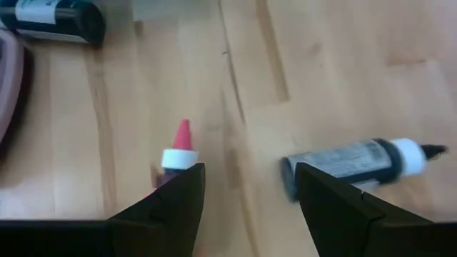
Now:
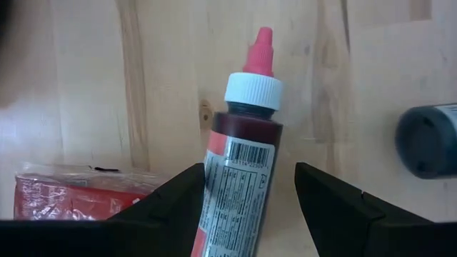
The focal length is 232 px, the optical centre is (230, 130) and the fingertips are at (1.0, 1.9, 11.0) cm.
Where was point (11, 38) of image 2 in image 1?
[22, 139]
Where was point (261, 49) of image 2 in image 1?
[182, 133]
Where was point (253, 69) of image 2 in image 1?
[175, 147]
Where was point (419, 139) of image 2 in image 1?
[287, 176]
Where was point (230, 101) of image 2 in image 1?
[165, 167]
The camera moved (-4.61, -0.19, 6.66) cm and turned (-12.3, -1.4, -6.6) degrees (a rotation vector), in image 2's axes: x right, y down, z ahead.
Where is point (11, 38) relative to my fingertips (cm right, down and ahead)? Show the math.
Same point in image 1: (22, 139)
Lens distortion: small
Corrected for the turn = (22, 139) rotated by (12.3, 1.4, 6.6) degrees = (30, 65)
Disparity in y = 65 - 38 = 27 px
Pixels from centre = 65 - 130 = -65 px
Depth = (focal length × move down - pixels from centre × move ahead) / disparity = (232 × (-0.19) - (-65) × 6.66) / 27 = (-44.08 - (-432.9)) / 27 = 388.82 / 27 = 14.4 cm
Right of the camera = (x - centre x) × depth / focal length = (11 - 230) × 14.4 / 232 = -13.6 cm
Down from the camera = (y - centre y) × depth / focal length = (38 - 130) × 14.4 / 232 = -5.7 cm
Offset = (right, down, depth) - fingertips = (-13.6, -5.7, 14.4) - (1.0, 1.9, 11.0) = (-14.6, -7.6, 3.4) cm
Between the fingers? no
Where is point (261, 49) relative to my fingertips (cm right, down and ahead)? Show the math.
Same point in image 1: (182, 133)
Lens distortion: small
Corrected for the turn = (182, 133) rotated by (12.3, 1.4, 6.6) degrees = (190, 77)
Disparity in x = 190 - 261 = -71 px
Pixels from centre = 190 - 230 = -40 px
Depth = (focal length × move right - pixels from centre × move ahead) / disparity = (232 × (-4.61) - (-40) × 6.66) / (-71) = (-1069.52 - (-266.4)) / (-71) = -803.12 / (-71) = 11.3 cm
Right of the camera = (x - centre x) × depth / focal length = (261 - 230) × 11.3 / 232 = 1.5 cm
Down from the camera = (y - centre y) × depth / focal length = (49 - 130) × 11.3 / 232 = -3.9 cm
Offset = (right, down, depth) - fingertips = (1.5, -3.9, 11.3) - (1.0, 1.9, 11.0) = (0.5, -5.8, 0.3) cm
Between the fingers? no
